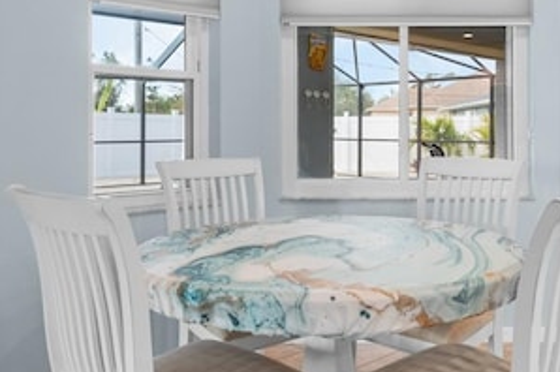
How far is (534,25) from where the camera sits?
2973 millimetres

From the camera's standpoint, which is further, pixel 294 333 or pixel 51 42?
pixel 51 42

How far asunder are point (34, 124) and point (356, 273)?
1682 mm

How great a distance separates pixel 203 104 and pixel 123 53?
0.47 meters

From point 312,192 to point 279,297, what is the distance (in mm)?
2070

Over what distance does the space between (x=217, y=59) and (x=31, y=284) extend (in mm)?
1361

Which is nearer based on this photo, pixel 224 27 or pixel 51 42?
pixel 51 42

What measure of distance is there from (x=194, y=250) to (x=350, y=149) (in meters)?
1.80

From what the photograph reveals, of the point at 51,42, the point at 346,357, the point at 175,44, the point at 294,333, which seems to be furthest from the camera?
the point at 175,44

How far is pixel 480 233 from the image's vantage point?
188 cm

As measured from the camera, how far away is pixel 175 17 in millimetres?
3131

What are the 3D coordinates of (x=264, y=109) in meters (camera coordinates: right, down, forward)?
(-0.08, -0.41, 3.30)

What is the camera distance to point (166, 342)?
2981 mm

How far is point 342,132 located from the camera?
3.36 meters

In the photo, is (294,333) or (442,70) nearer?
(294,333)

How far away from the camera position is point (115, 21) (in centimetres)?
292

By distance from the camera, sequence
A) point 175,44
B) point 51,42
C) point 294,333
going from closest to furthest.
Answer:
point 294,333 < point 51,42 < point 175,44

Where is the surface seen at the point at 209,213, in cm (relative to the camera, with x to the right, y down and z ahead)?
(-27, 10, 248)

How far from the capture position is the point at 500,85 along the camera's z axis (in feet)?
10.3

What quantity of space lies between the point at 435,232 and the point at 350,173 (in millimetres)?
1458

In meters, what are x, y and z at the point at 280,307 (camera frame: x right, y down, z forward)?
(0.01, 0.24, 1.25)

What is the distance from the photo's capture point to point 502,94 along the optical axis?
315 centimetres

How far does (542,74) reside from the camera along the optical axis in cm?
298
